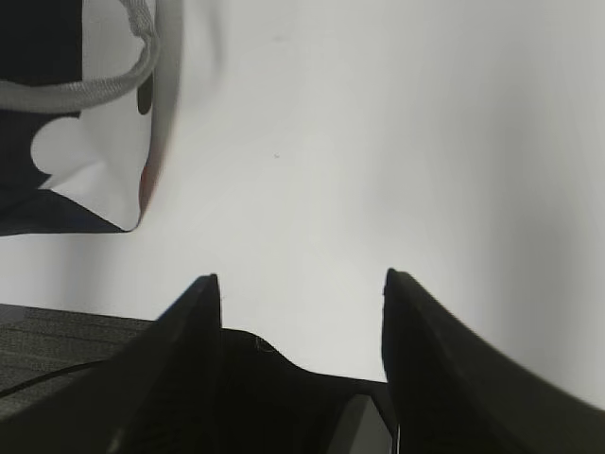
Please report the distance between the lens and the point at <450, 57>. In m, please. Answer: Approx. 0.337 m.
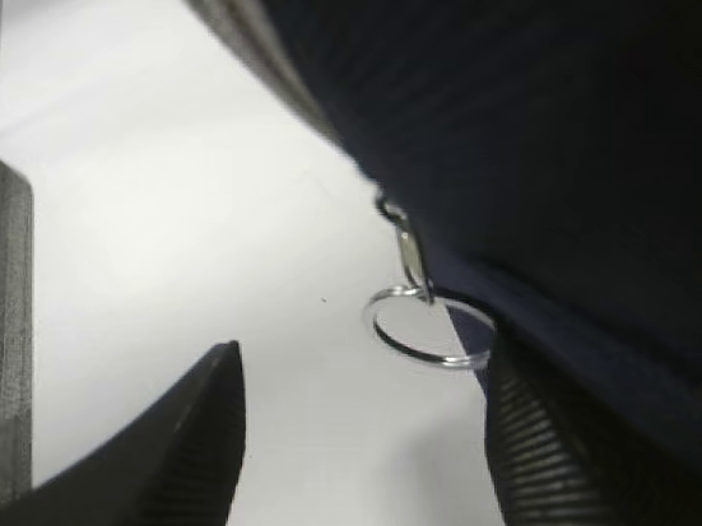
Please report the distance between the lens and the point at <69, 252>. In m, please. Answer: Approx. 0.267 m.
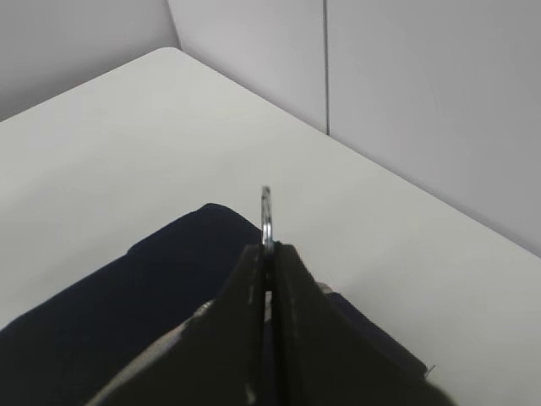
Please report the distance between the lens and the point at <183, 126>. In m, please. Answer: Approx. 0.623 m.
